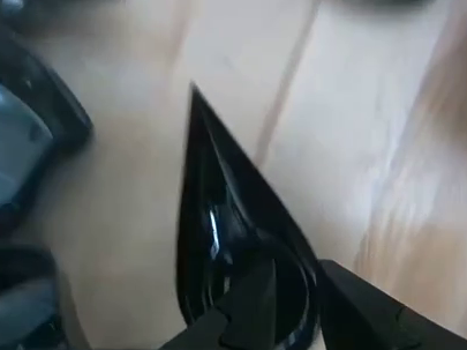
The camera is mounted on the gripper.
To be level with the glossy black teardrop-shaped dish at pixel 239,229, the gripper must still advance 0.7 inches.
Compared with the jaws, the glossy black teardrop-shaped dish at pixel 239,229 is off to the left.
